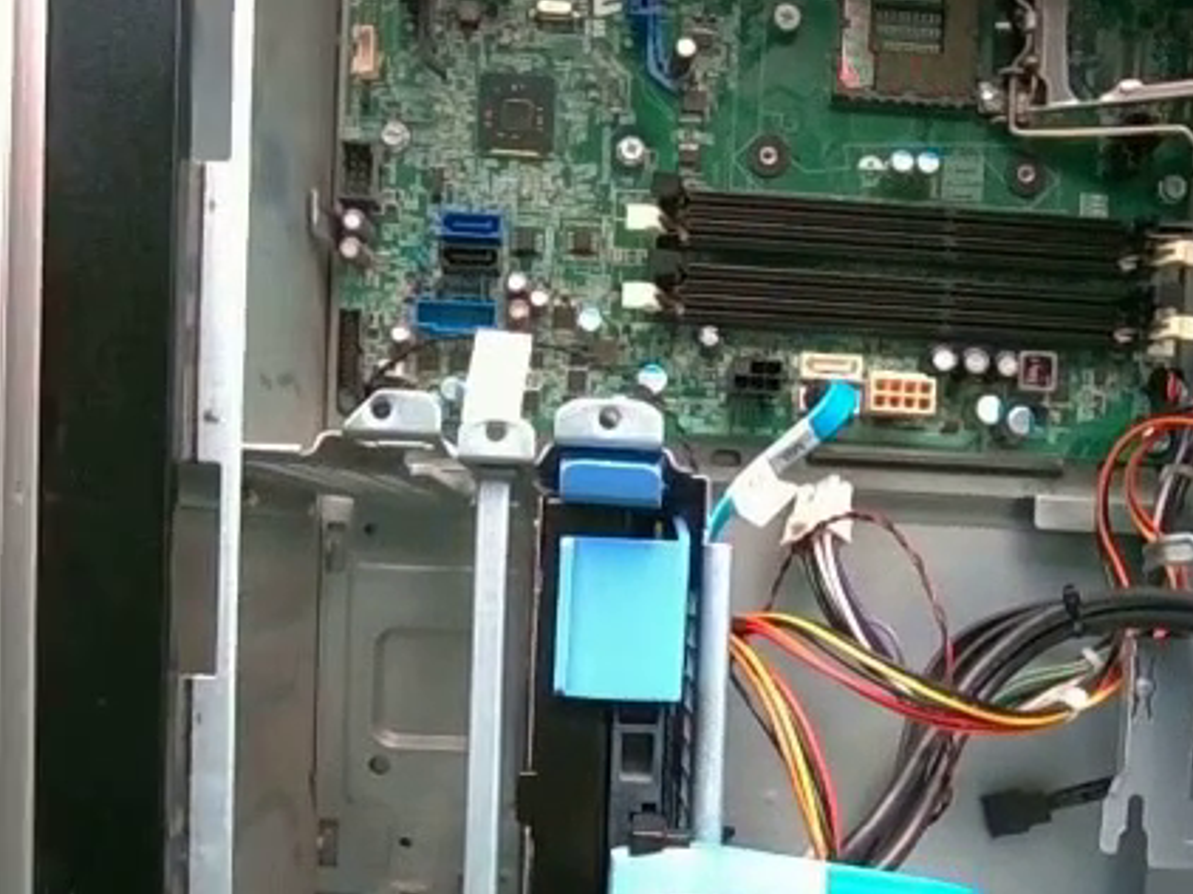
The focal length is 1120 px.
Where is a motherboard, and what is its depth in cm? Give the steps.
Location: (702, 154)
Endpoints: (337, 193), (1191, 193)
Apparent size = 1191 - 337 = 854 px
Actual size ~ 24.3 cm
Depth = focal length * actual size / apparent size = 1120 * 24.3 / 854 = 31.9 cm
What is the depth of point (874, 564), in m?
0.336
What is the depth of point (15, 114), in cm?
32.3
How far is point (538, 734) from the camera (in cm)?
18.5
